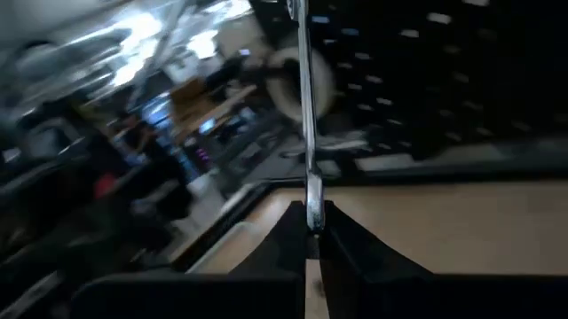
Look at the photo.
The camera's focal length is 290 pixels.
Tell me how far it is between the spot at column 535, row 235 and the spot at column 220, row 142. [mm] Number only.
2261
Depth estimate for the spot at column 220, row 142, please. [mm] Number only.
2366
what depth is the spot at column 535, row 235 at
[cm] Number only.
24.3
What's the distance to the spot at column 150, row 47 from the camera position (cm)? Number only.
395.5
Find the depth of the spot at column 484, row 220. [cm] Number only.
28.4
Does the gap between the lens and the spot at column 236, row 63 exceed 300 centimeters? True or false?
false
